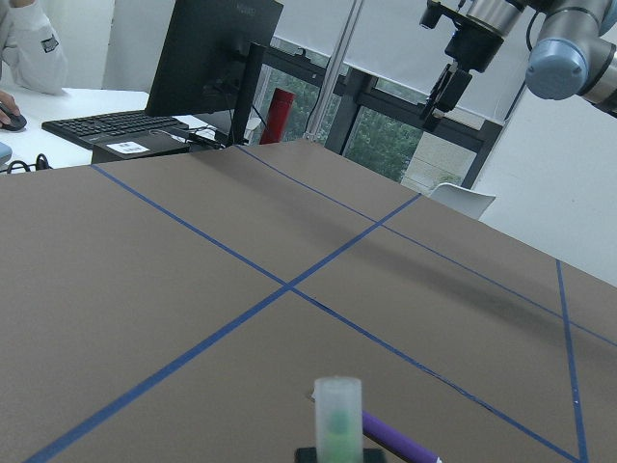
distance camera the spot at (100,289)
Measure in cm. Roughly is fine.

48

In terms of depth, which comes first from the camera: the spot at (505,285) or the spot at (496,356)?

spot at (496,356)

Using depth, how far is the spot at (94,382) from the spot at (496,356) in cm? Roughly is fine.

52

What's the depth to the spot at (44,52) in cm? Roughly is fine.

120

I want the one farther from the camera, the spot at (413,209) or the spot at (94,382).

spot at (413,209)

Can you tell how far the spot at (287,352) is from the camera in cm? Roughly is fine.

49

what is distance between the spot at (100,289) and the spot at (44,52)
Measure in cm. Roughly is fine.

104

